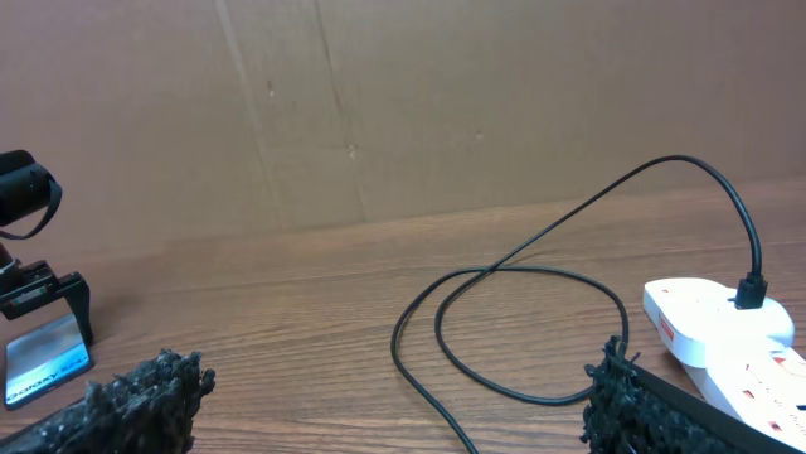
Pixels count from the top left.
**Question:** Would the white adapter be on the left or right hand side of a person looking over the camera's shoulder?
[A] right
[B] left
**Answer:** A

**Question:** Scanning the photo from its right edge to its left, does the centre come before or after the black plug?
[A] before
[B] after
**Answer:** B

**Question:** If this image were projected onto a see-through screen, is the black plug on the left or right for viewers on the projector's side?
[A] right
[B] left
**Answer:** A

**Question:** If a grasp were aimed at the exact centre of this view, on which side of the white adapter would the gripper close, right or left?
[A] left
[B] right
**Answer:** A

